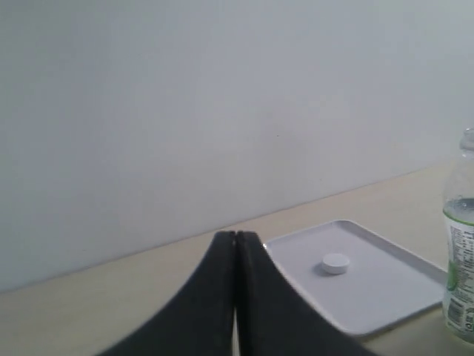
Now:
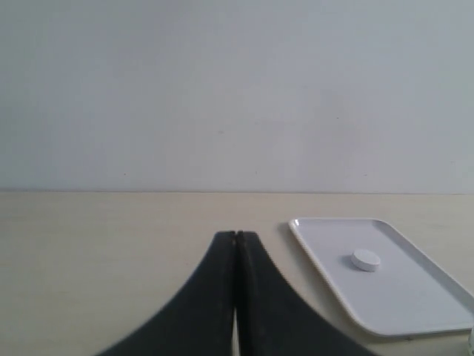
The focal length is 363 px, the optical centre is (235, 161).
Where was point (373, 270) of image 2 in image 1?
[344, 271]
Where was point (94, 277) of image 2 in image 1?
out of view
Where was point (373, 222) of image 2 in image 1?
[337, 223]
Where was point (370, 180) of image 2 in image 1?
[324, 184]
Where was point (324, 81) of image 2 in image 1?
[252, 106]
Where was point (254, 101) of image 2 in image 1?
[192, 142]
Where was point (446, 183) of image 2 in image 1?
[394, 167]
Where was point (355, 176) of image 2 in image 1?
[309, 185]
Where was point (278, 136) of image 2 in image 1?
[225, 168]
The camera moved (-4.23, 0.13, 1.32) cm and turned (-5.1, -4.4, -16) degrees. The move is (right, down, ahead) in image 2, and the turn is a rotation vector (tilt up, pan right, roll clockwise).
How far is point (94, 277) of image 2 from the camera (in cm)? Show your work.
Match in image 1: out of view, so can't triangulate
Estimated depth: about 45.7 cm
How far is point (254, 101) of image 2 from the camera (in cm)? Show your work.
Match in image 1: (192, 142)
Lens distortion: small
Without the rotation = (192, 142) rotated by (5.1, 4.4, 16) degrees = (231, 103)
Shift in x = 231 - 254 = -23 px
Pixels from centre = 231 - 235 = -4 px
Depth = (focal length * move right - pixels from centre * move ahead) / shift = (363 * (-4.23) - (-4) * 1.32) / (-23) = (-1535.49 - (-5.28)) / (-23) = -1530.21 / (-23) = 66.5 cm
